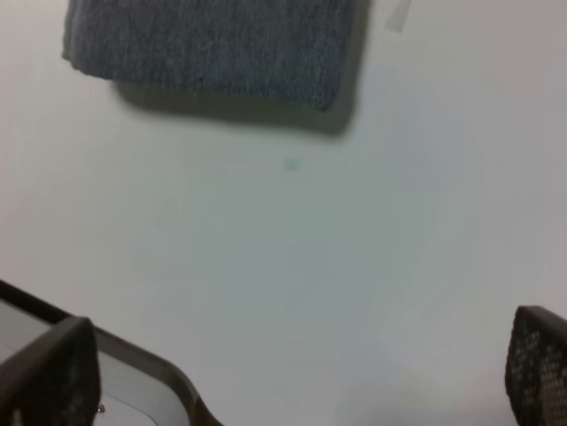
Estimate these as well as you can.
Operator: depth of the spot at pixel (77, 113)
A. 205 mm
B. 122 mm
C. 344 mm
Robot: C
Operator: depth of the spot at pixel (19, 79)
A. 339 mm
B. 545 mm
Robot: A
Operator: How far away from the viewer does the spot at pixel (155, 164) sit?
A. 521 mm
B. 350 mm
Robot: B
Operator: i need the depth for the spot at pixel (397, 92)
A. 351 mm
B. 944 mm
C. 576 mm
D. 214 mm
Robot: A
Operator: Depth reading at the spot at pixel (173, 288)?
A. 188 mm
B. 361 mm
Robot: B
